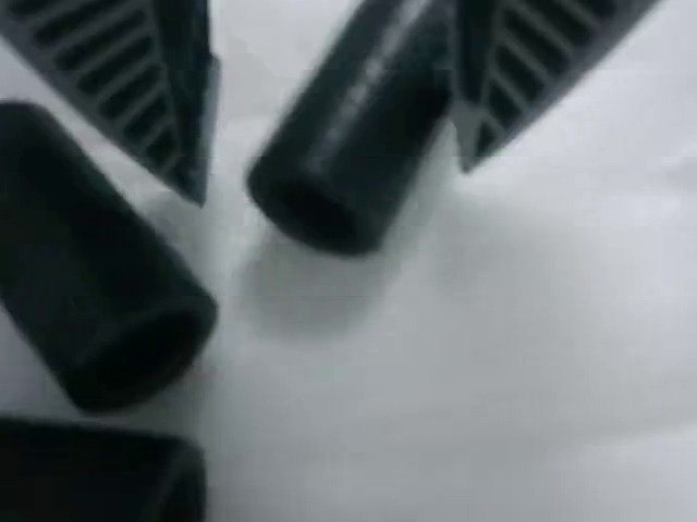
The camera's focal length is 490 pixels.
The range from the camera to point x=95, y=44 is 2.5 in.
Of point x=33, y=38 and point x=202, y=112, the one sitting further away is point x=202, y=112.
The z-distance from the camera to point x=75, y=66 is 2.5 in.
